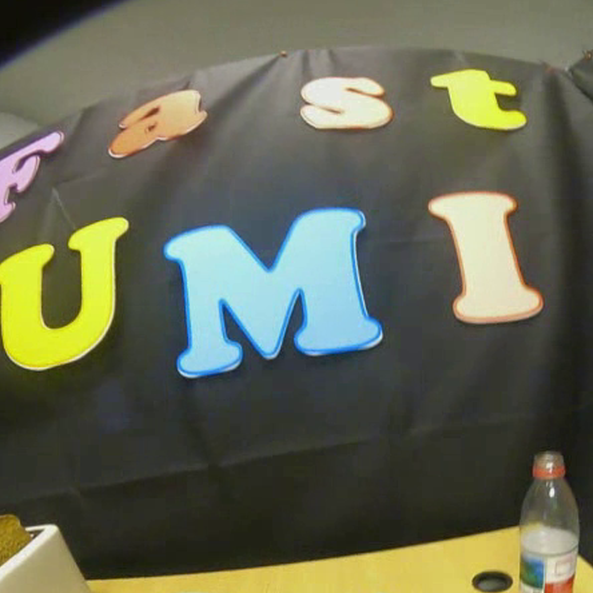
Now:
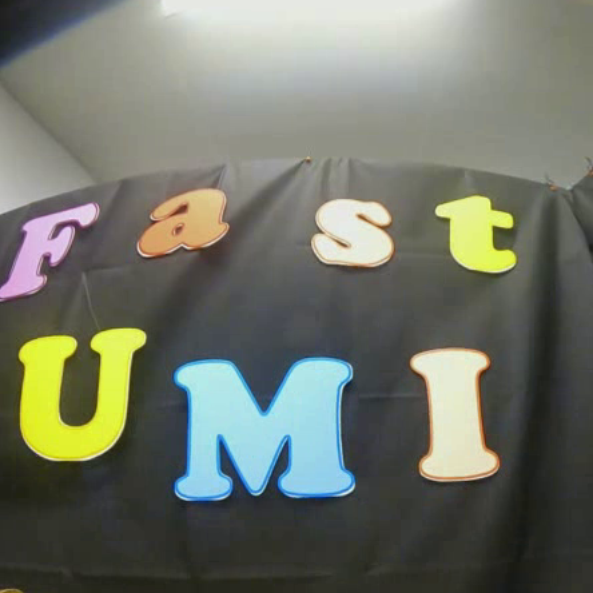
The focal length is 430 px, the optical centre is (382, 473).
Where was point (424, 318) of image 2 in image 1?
[436, 169]
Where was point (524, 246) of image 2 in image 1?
[531, 110]
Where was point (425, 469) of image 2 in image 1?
[460, 310]
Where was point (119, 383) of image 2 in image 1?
[104, 273]
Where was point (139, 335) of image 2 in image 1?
[120, 223]
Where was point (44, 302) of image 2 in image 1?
[15, 225]
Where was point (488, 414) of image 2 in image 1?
[522, 253]
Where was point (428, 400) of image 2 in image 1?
[453, 241]
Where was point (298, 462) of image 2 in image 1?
[315, 316]
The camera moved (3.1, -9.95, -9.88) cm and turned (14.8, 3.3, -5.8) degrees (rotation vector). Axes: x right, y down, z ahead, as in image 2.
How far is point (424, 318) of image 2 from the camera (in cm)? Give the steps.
Same point in image 1: (436, 169)
Lens distortion: too large to triangulate
Estimated depth ≈ 86.4 cm
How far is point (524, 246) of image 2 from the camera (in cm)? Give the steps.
Same point in image 1: (531, 110)
Lens distortion: too large to triangulate
Estimated depth ≈ 91.7 cm
